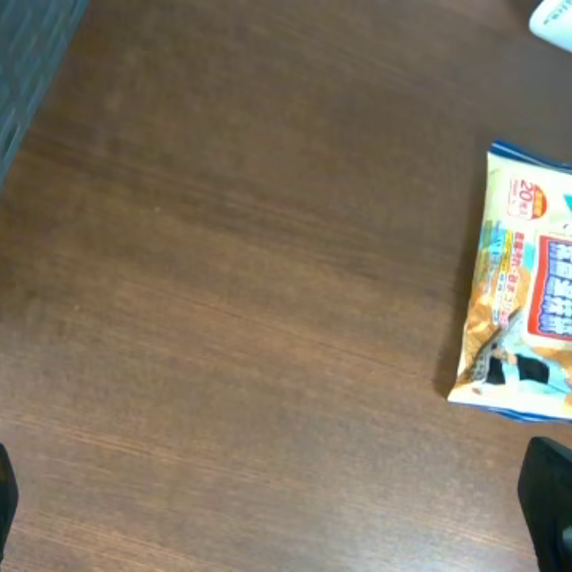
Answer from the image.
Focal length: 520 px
Taking the packet at pixel column 536, row 375 as zero, is the gripper's sideways error toward the camera's right or left? Format: JSON
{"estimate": "left"}
Were the packet at pixel column 536, row 375 dragged directly away from the gripper, would it drift right or left in this view? Format: JSON
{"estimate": "right"}
